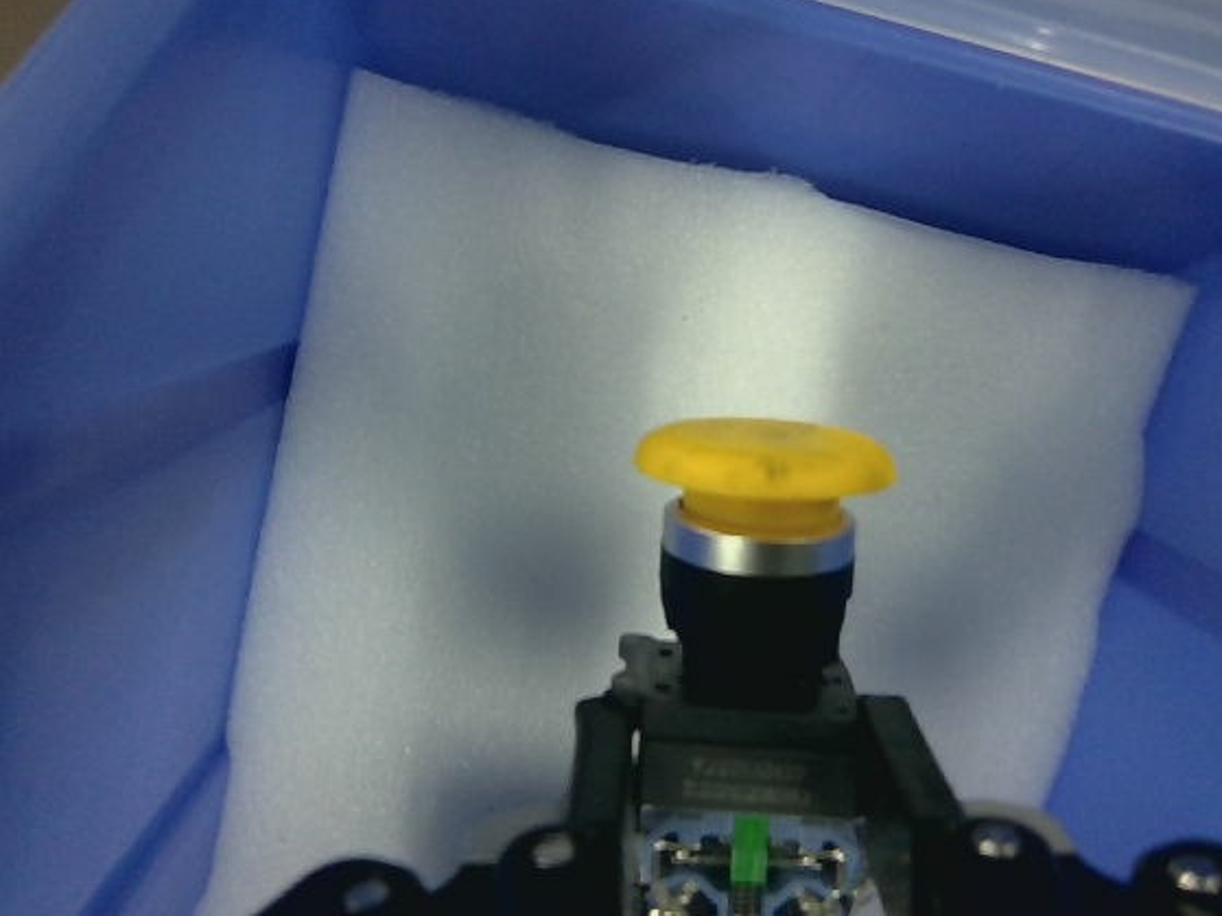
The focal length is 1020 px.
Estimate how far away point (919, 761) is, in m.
0.135
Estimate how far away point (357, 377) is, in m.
0.200
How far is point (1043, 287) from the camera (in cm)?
20.8
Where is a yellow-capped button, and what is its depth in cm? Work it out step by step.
Pixel: (755, 477)
Edges: (642, 468), (884, 487)
Apparent size = √((884 − 642)² + (487 − 468)²) = 243 px
Actual size ≈ 3.8 cm
Distance from the camera = focal length × actual size / apparent size = 1020 × 3.8 / 243 = 16.0 cm
